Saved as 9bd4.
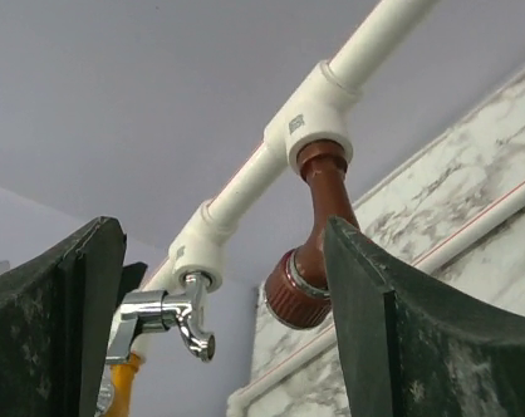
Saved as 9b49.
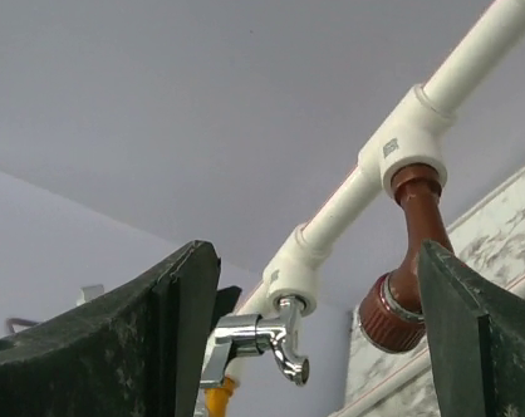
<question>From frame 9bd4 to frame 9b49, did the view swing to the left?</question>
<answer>yes</answer>
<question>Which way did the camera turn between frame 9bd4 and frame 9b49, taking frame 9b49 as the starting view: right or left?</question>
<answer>right</answer>
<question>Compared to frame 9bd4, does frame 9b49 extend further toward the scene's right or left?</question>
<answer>left</answer>
